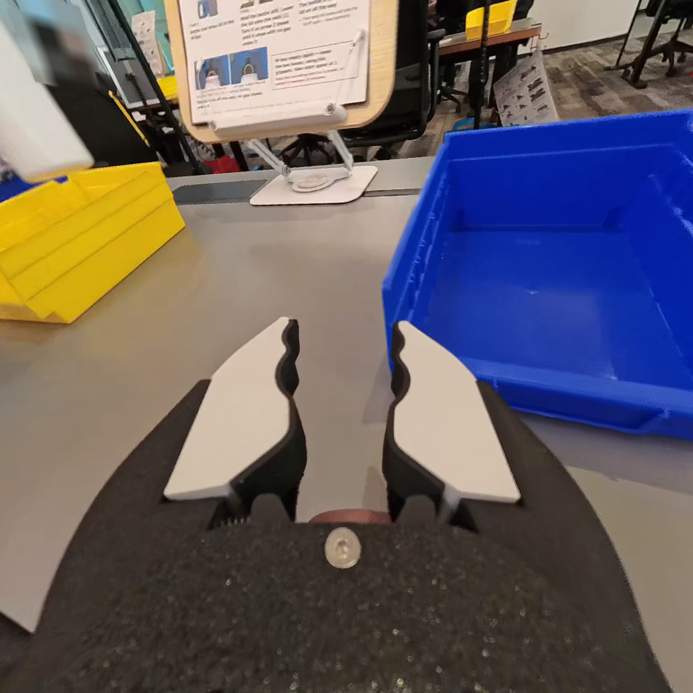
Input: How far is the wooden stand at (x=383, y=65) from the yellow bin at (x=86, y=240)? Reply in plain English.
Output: That's roughly 44.4 cm.
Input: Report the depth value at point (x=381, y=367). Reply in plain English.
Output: The camera is 25.3 cm from point (x=381, y=367).
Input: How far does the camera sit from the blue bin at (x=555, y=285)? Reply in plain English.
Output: 28.3 cm.
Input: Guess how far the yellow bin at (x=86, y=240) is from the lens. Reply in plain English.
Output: It's roughly 38.2 cm from the lens.
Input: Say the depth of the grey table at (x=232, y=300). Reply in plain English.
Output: Estimated at 35.8 cm.
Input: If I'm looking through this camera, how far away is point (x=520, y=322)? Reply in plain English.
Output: Around 26.0 cm.
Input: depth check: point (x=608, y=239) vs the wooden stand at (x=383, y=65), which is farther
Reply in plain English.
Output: The wooden stand at (x=383, y=65) is farther.
